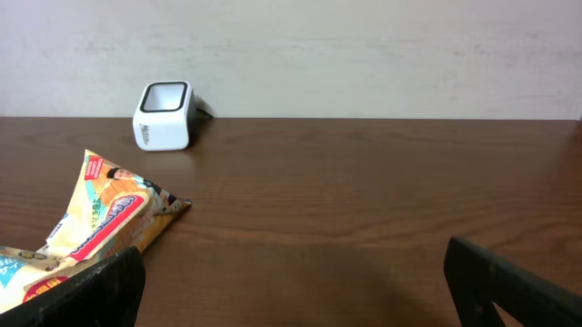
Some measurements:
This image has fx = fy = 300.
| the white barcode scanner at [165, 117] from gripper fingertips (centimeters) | 43.1 |
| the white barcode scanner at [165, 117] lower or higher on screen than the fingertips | higher |
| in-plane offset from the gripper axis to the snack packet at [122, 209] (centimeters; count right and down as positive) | [-16.4, 9.0] |
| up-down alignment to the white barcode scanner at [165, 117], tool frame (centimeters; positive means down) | 5.7 |
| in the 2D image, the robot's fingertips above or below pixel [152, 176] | below |
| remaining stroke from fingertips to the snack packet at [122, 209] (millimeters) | 170 |
